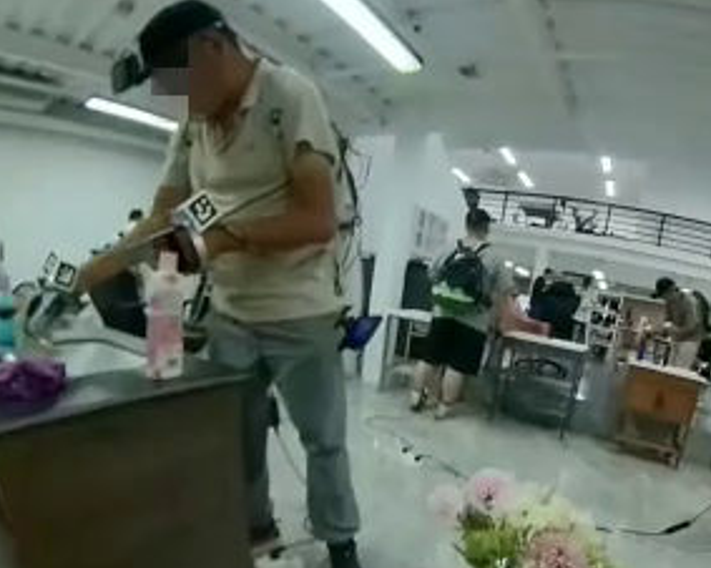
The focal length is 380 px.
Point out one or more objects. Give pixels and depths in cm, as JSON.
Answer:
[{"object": "person", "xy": [252, 204], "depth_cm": 106.4}]

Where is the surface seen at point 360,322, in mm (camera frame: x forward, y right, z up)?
(1172, 13, -113)

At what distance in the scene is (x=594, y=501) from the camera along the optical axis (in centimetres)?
146.1

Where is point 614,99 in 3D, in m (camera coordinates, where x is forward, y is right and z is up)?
(2.610, 1.843, 1.632)

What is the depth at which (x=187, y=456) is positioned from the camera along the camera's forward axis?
0.702 meters

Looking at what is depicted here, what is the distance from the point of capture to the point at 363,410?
2.831 m

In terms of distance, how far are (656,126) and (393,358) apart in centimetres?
318.7

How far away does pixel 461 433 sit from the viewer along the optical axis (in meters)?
2.424

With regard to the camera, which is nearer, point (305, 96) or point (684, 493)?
point (305, 96)

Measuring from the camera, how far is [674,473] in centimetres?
175.0

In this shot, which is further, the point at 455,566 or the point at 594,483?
the point at 594,483

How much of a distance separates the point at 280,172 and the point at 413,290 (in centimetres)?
293.4

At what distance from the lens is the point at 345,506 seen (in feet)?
3.607

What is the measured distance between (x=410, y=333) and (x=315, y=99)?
2867 millimetres

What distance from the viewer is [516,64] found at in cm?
270.5

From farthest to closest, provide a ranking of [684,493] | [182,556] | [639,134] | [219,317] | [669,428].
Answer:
[639,134], [669,428], [684,493], [219,317], [182,556]

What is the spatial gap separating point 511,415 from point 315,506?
2.295 metres

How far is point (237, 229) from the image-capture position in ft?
3.300
